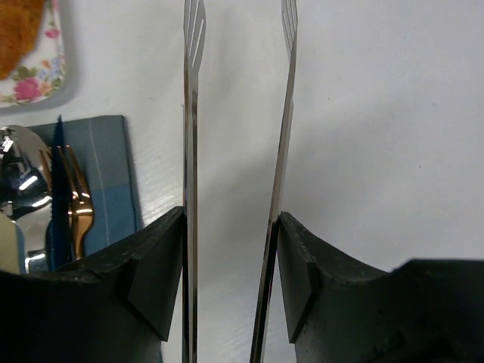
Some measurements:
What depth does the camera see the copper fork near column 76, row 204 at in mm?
192 mm.
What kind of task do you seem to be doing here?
It looks like a tabletop task of handling or arranging tableware.
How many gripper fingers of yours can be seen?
Two gripper fingers can be seen.
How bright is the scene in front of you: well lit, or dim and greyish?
Somewhat dim and greyish
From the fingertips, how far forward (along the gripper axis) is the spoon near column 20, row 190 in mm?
25 mm.
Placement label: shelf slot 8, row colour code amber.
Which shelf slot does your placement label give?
Slot 8
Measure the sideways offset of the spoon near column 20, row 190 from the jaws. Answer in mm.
126 mm to the left.
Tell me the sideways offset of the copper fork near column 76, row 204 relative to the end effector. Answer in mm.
102 mm to the left.
